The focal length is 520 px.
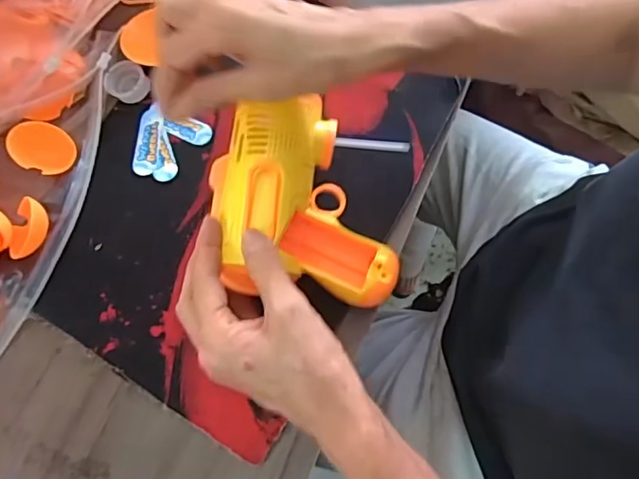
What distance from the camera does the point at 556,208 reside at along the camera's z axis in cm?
39.7

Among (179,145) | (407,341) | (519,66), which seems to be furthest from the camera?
(407,341)

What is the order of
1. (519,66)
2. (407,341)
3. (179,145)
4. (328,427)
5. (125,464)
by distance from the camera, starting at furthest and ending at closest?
(407,341) > (179,145) > (125,464) > (519,66) > (328,427)

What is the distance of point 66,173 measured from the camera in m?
0.399

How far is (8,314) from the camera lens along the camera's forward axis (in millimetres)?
379

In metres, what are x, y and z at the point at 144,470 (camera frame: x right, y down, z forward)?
(-0.109, 0.145, 0.357)

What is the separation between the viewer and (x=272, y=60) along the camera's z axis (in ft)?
0.916

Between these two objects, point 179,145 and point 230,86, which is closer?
point 230,86

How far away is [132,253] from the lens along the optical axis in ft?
1.272

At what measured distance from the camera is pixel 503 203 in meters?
0.525

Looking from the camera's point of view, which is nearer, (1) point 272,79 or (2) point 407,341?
(1) point 272,79

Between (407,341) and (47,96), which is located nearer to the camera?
(47,96)

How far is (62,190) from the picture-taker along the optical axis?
1.297 ft

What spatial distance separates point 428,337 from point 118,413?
0.948 ft

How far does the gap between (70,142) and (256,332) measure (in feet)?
0.724

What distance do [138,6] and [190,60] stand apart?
185mm

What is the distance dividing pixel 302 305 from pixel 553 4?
0.240 m

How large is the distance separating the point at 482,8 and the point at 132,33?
26.8cm

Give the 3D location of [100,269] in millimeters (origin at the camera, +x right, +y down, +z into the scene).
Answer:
(-151, 19, 386)

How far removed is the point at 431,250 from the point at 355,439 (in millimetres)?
842

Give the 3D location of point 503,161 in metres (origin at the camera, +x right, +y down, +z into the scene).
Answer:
(0.207, -0.089, 0.562)

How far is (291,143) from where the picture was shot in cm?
34.4

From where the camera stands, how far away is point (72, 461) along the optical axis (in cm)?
36.1
